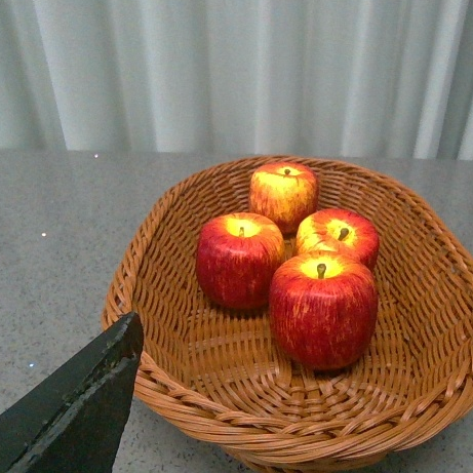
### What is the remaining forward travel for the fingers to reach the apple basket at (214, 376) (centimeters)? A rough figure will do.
approximately 10 cm

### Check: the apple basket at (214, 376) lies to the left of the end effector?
yes

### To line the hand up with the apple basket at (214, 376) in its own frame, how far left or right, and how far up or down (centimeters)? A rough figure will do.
left: 4 cm, down: 14 cm

